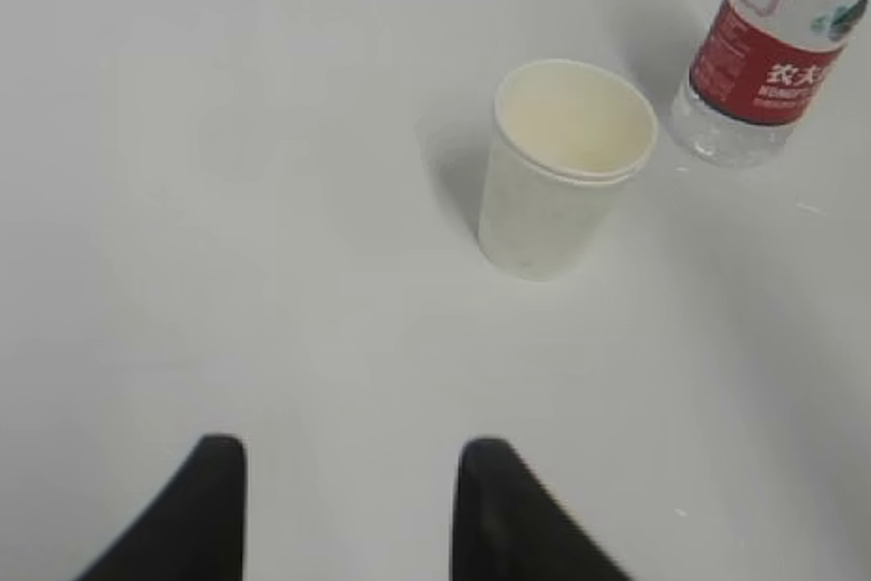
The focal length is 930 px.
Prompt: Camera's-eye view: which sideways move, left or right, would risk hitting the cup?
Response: Right.

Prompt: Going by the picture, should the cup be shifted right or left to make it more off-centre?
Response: Right.

